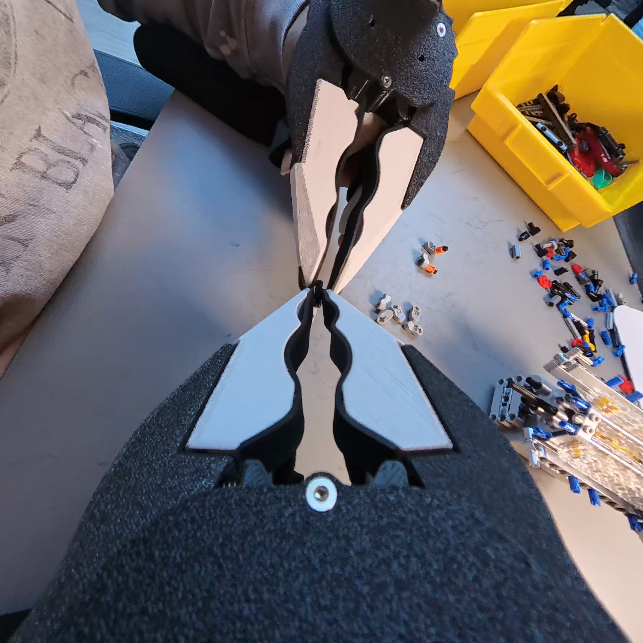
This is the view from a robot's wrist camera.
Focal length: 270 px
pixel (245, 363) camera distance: 8.8 cm
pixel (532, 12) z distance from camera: 30.1 cm
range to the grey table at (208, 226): 20.5 cm
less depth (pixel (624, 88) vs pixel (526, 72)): pixel (526, 72)
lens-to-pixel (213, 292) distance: 18.9 cm
